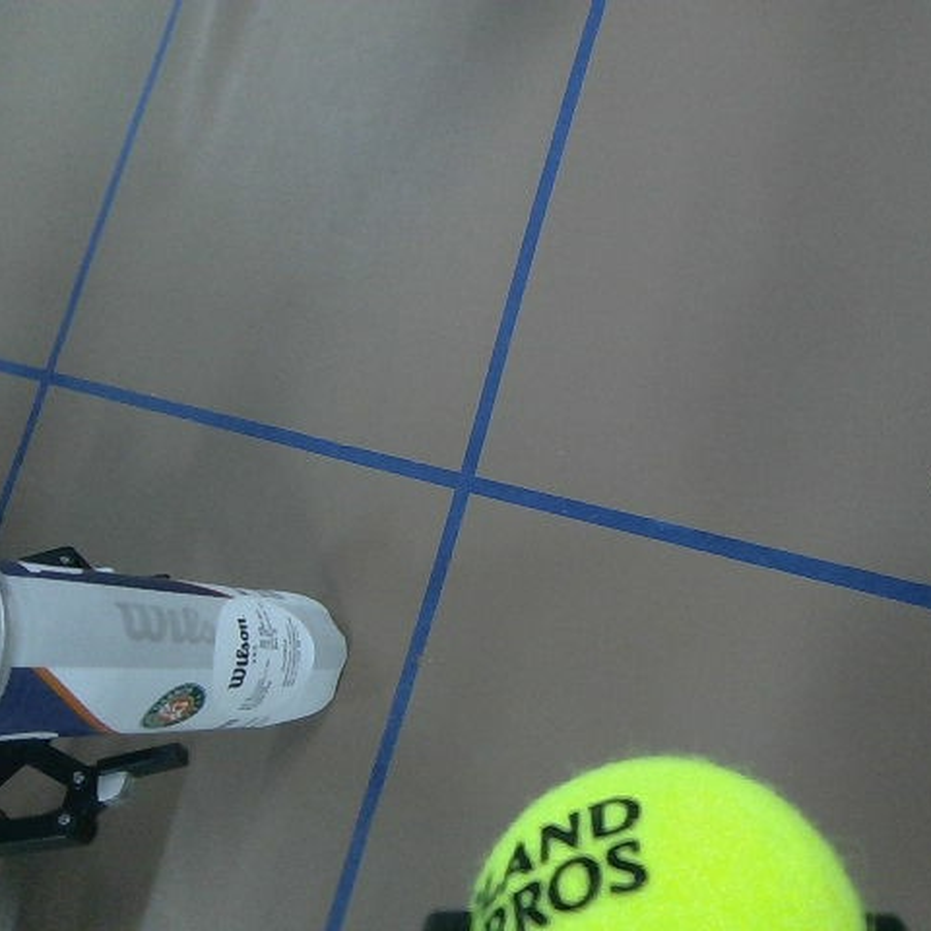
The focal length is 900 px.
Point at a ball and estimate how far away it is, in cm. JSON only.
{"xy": [652, 842], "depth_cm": 14.8}
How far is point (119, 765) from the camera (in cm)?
45.7
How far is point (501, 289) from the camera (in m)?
0.536
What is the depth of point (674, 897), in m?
0.138
